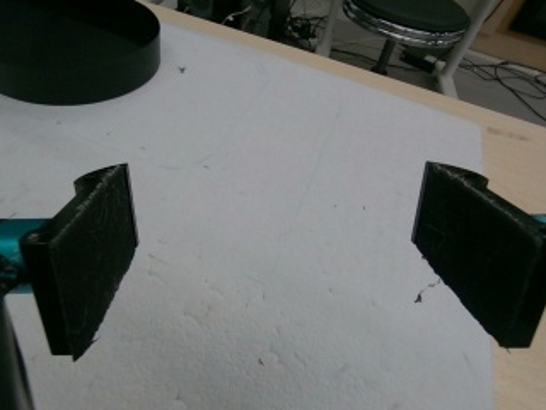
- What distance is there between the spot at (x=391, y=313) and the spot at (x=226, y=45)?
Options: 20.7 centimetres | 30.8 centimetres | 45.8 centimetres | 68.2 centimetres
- 30.8 centimetres
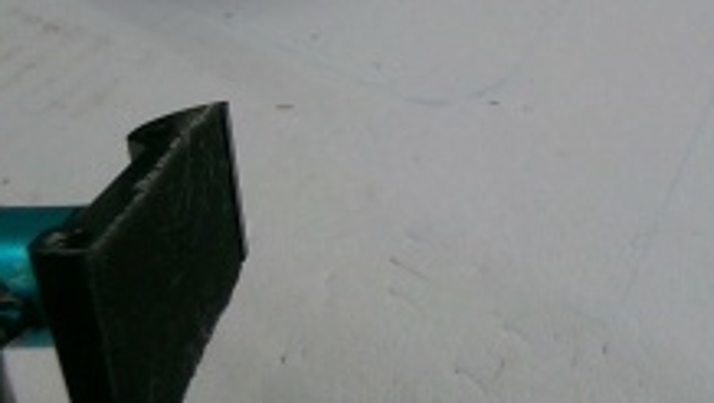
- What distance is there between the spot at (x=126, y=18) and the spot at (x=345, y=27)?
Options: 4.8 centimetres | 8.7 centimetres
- 8.7 centimetres
